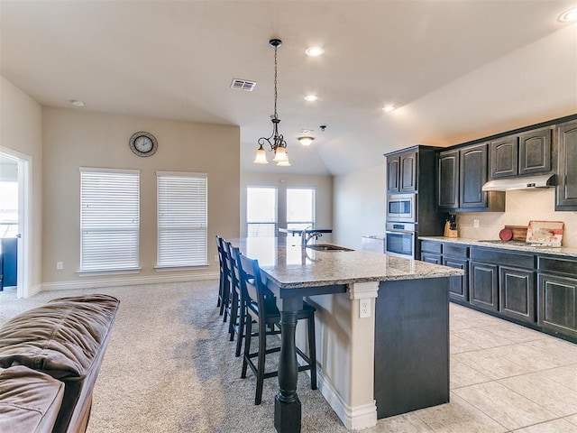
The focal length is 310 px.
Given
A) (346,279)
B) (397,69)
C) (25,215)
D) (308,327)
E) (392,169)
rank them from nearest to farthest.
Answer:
(346,279)
(308,327)
(397,69)
(25,215)
(392,169)

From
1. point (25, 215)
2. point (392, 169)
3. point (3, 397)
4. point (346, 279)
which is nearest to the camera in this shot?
point (3, 397)

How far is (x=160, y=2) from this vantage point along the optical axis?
2469 millimetres

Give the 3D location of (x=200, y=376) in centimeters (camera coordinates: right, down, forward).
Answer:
(-69, 126, 247)

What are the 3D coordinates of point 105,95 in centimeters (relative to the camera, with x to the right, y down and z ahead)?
(-261, -172, 445)

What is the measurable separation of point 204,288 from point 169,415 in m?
3.31

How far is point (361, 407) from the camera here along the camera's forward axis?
188cm

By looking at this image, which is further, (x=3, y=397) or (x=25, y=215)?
(x=25, y=215)

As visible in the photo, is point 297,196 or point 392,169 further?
point 297,196

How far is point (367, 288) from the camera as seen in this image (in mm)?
1859

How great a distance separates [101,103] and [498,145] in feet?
18.6

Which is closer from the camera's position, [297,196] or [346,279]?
[346,279]

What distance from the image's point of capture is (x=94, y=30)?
9.44ft

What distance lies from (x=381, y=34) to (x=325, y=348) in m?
2.75

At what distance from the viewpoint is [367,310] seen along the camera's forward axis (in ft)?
6.18

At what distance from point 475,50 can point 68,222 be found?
19.9ft

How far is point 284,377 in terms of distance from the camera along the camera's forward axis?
183 cm

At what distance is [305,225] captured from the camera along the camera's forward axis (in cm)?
927

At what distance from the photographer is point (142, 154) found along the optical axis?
5.46m

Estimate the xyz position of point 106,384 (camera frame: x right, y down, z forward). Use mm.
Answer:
(-1363, 1261, 2352)

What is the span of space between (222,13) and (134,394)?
302 cm

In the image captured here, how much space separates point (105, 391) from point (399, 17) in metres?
3.70

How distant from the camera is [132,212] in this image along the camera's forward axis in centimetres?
545
